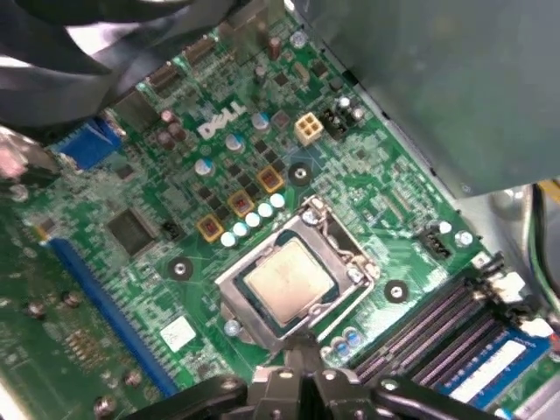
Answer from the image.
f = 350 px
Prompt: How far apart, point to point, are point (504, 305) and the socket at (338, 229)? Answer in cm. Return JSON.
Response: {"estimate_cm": 8.5}

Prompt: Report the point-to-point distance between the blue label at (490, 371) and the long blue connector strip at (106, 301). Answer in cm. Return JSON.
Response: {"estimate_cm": 17.3}

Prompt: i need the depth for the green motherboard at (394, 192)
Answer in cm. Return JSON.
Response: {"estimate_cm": 17.6}

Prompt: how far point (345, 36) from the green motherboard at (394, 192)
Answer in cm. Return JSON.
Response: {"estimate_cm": 8.2}

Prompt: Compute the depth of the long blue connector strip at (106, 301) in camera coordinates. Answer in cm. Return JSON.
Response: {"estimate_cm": 16.0}

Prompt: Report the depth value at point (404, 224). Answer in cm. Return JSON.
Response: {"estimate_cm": 17.5}

